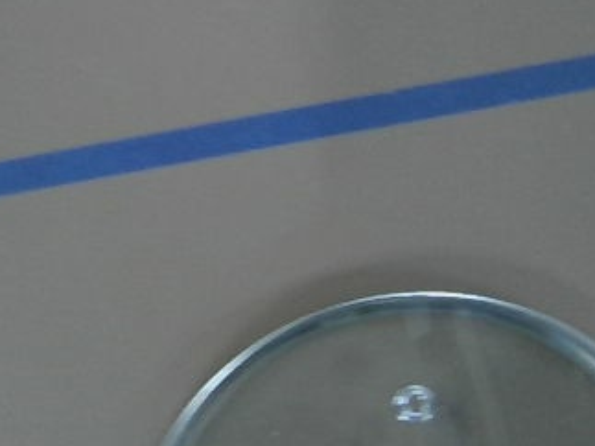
1. Depth of the spot at column 251, row 378 from the viewer? Measure in millimetres.
262 mm.
2. Guess how far the spot at column 271, row 445 is from the lens. Measure in millimetres.
266 mm.
3. I need to know: is the spot at column 396, row 227 over 140 mm from the camera?
Yep.
4. Need depth of the spot at column 588, row 297 from the camera. Measure in millimetres.
275 mm.
5. depth from camera for the spot at column 535, row 244
Measure in millimetres.
270 mm.
6. The spot at column 54, row 395 — depth? Measure in millimetres.
254 mm.
7. Please compute the straight-line distance between the spot at column 474, row 341 and the spot at column 396, row 227. Measure in millimetres.
43 mm.
